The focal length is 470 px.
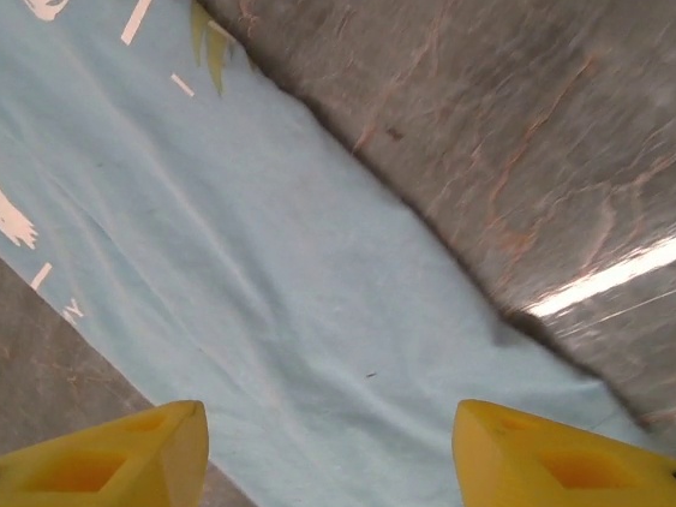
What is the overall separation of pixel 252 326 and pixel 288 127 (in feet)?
0.352

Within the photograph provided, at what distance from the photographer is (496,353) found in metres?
0.201

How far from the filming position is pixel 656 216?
158 mm

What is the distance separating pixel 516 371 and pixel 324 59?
15.0 cm

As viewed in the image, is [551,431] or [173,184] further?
[173,184]

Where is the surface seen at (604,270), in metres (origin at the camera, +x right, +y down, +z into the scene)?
(0.097, 0.006, 0.171)

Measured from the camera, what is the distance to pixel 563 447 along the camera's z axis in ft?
0.235

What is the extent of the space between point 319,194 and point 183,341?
0.437 feet

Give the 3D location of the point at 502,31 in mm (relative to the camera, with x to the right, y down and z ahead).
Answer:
(54, -73, 154)

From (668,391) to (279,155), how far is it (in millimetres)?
179

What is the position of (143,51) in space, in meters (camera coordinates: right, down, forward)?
(-0.088, -0.091, 0.206)

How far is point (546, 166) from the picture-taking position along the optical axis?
16.5 centimetres

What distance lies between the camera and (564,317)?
0.602 feet

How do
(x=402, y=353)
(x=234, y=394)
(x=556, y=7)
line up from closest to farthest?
(x=556, y=7)
(x=402, y=353)
(x=234, y=394)

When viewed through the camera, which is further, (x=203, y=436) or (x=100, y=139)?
(x=100, y=139)

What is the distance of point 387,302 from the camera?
0.690 ft

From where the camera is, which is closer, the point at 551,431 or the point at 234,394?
the point at 551,431

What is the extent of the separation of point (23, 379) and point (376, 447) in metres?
0.289

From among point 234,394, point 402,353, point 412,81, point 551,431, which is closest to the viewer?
point 551,431

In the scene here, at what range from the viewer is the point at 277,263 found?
0.737ft

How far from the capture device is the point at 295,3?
0.571 ft

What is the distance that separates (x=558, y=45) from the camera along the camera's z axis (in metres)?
0.150

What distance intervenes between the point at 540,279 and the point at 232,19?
0.159 metres
